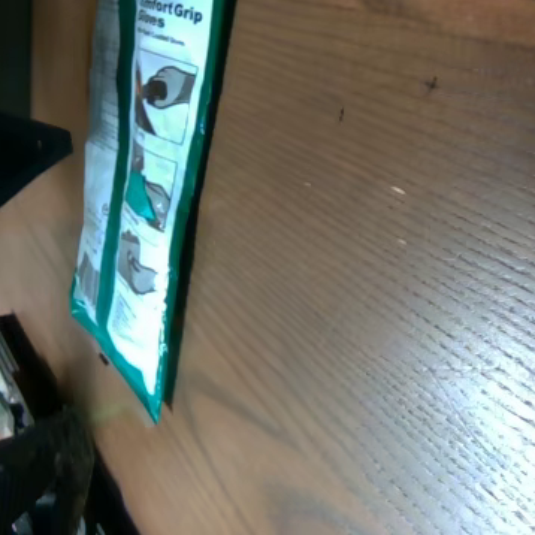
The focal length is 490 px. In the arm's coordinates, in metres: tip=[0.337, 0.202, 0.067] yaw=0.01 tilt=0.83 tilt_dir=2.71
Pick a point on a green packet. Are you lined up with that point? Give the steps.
Green packet: at (159, 42)
Where the gripper would land if lowered vertically: (486, 356)
Error right in the picture ≈ -0.165 m
Error up in the picture ≈ 0.129 m
Picture right, in the arm's axes = (cos(yaw), sin(yaw)) = (cos(0.01), sin(0.01)) = (1.000, 0.010)
Picture up, in the arm's axes = (-sin(yaw), cos(yaw)) = (-0.010, 1.000)
Move = error right × picture right + error up × picture up = -0.165 × (1.000, 0.010) + 0.129 × (-0.010, 1.000) = (-0.166, 0.127) m
New position = tip + move = (0.337, 0.202) + (-0.166, 0.127) = (0.171, 0.329) m
Length of the move = √((-0.166)² + 0.127²) = 0.209 m
Lined up (within 0.02 m)? 0.209 ≥ 0.02, so no
